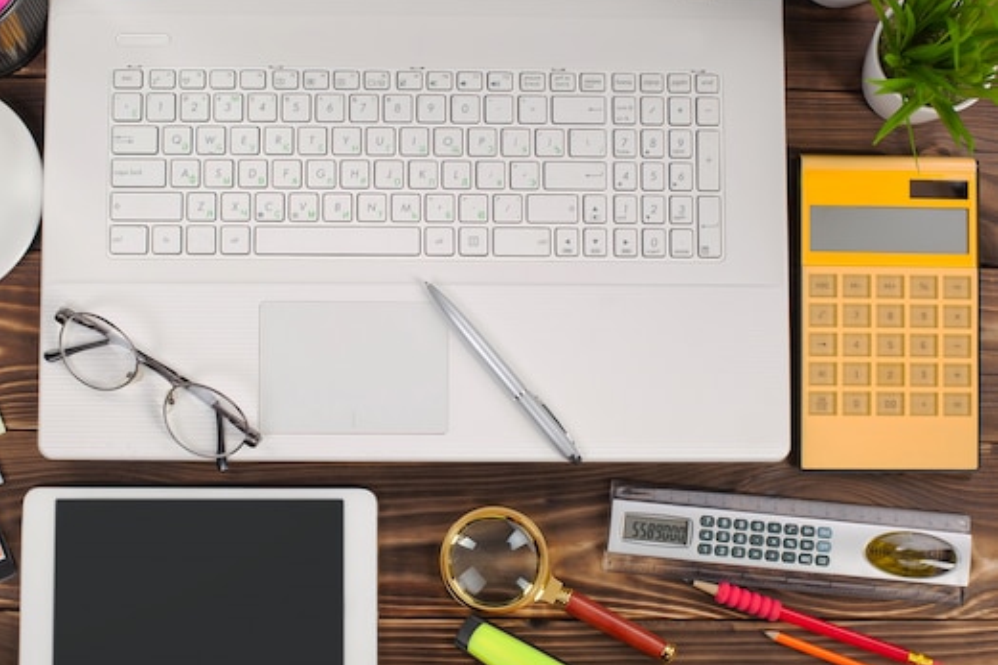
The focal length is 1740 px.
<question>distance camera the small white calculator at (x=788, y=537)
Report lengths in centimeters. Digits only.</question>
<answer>100.3</answer>
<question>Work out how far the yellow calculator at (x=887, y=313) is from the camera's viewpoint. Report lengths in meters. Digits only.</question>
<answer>0.984</answer>
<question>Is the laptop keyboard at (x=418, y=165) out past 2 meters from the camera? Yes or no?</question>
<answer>No.</answer>
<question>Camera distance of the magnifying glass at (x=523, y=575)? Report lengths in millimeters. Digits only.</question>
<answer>1002</answer>
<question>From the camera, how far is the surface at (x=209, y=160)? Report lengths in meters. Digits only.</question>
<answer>0.965</answer>
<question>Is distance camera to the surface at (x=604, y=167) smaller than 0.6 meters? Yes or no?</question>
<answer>No.</answer>
